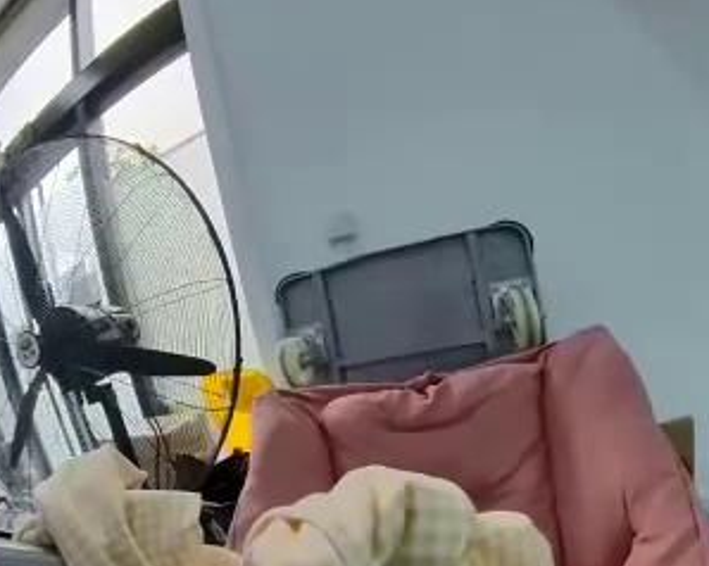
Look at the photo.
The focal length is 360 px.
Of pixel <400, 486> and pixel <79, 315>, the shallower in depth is pixel <400, 486>.
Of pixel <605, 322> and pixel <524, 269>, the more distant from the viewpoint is pixel <605, 322>.
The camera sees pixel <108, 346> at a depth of 566 mm.
